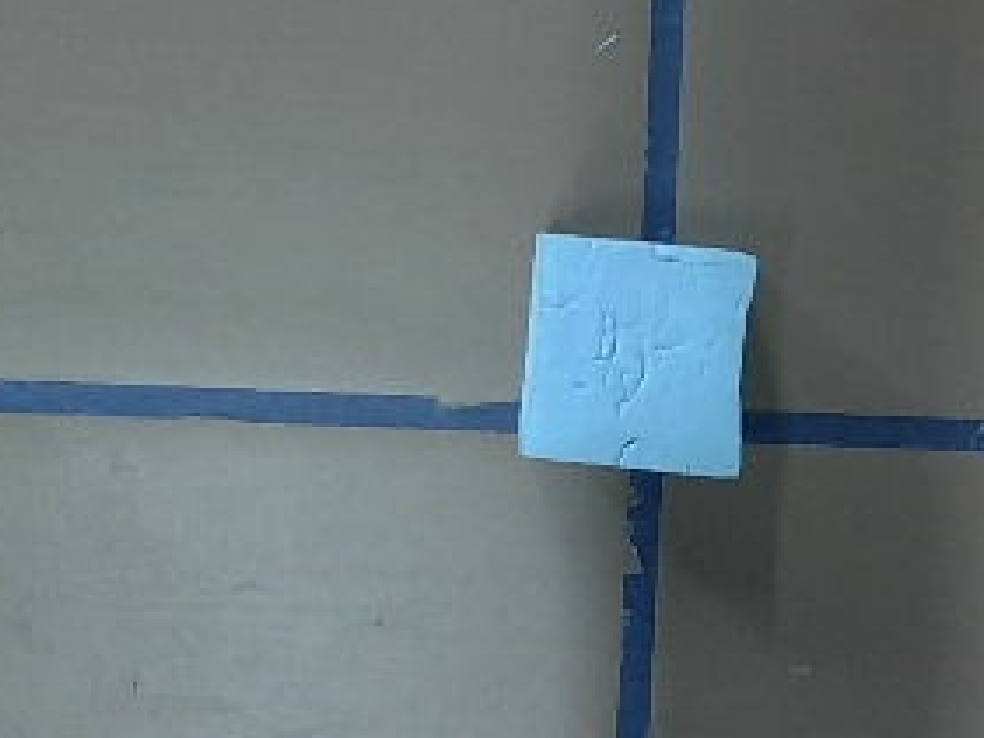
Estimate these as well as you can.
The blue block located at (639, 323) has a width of 5.5 cm.
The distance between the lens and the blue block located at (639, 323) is 42.8 cm.
